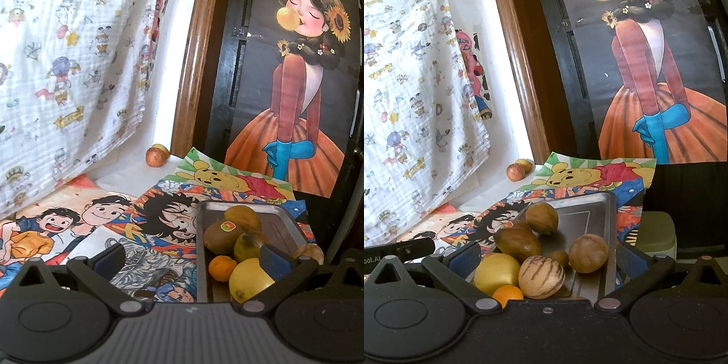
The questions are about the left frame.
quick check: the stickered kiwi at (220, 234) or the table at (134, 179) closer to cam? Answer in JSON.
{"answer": "stickered kiwi"}
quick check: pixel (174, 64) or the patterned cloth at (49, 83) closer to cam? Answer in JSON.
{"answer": "patterned cloth at (49, 83)"}
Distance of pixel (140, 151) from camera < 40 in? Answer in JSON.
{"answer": true}
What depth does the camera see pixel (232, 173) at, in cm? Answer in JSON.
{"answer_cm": 67.6}
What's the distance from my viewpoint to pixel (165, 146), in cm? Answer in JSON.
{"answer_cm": 74.3}
